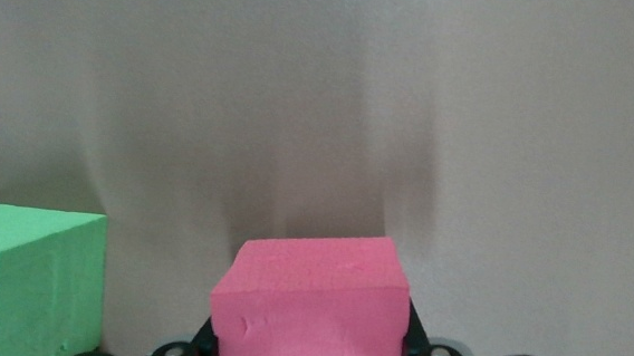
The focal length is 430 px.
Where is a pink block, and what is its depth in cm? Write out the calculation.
Pixel: (310, 313)
Opposite edges: (215, 333), (404, 333)
Size in pixels = 404 − 215 = 189 px
Physical size ≈ 5.4 cm
Distance = focal length × physical size / size in pixels = 430 × 5.4 / 189 = 12.3 cm
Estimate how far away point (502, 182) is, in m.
0.191
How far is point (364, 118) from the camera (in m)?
0.187
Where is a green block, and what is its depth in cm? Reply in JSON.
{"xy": [42, 253], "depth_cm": 15.2}
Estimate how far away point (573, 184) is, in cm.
19.1
